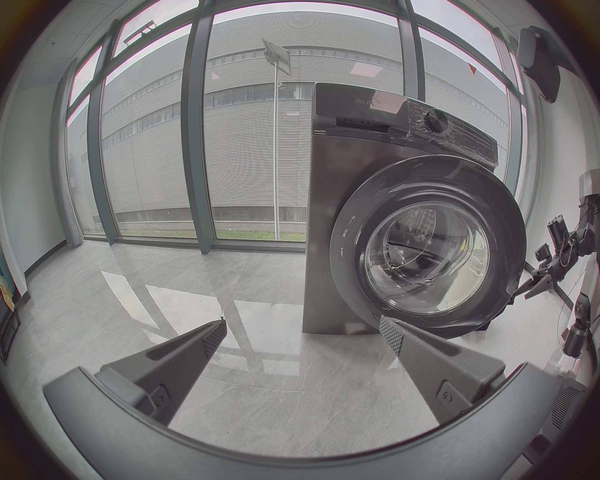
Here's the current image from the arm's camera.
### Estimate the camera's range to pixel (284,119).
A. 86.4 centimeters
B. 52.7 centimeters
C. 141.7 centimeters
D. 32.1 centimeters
A

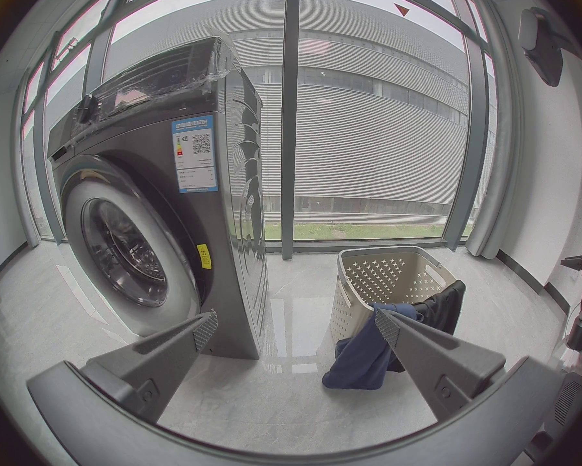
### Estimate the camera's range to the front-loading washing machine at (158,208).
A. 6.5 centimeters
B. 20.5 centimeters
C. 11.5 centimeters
B

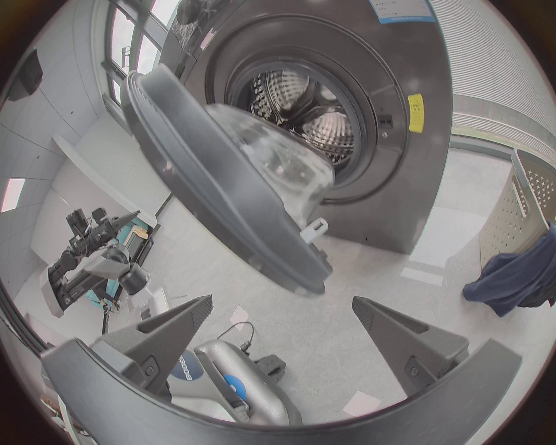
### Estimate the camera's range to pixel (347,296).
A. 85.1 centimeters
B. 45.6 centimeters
B

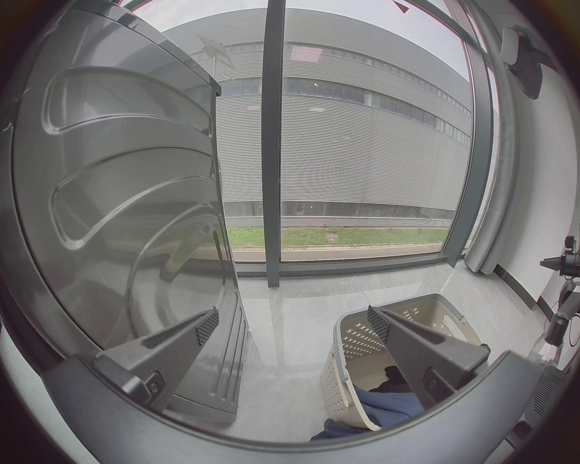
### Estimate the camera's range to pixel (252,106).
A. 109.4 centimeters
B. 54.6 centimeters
B

